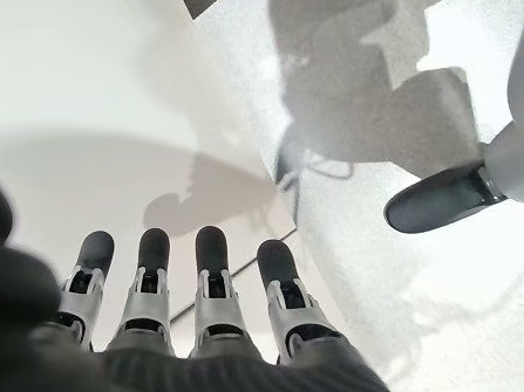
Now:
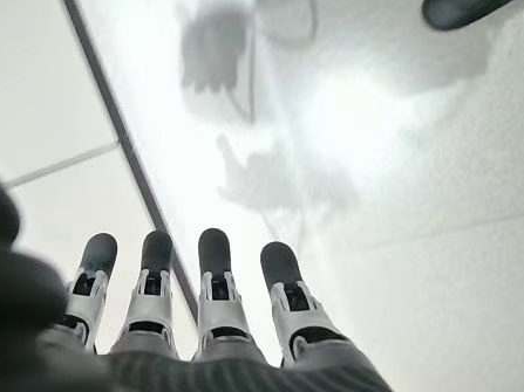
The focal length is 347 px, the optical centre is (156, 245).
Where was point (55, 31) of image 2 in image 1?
[233, 127]
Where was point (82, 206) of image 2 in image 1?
hidden
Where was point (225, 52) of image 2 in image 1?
[404, 132]
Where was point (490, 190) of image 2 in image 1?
out of view
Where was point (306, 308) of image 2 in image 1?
on the gripper
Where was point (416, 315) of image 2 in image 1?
out of view
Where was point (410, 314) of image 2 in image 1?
out of view
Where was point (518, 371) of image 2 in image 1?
out of view
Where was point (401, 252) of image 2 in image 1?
out of view
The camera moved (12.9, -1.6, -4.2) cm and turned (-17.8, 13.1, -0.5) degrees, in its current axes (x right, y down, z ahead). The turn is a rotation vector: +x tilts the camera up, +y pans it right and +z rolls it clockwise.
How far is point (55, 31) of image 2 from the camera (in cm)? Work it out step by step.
Match in image 1: (233, 127)
Lens distortion: small
Corrected for the turn = (233, 127) rotated by (17.8, -13.1, 0.5) degrees = (160, -7)
Disparity in x = 160 − 55 = 105 px
Pixels from centre = 160 − 156 = 4 px
Depth = (focal length × move right − pixels from centre × move ahead) ÷ disparity = (347 × 12.9 − 4 × (-4.2)) ÷ 105 = (4476.3 − (-16.8)) ÷ 105 = 4493.1 ÷ 105 = 42.8 cm
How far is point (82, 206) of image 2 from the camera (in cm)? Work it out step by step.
Match in image 1: hidden, so can't triangulate
Estimated depth ≈ 41.0 cm
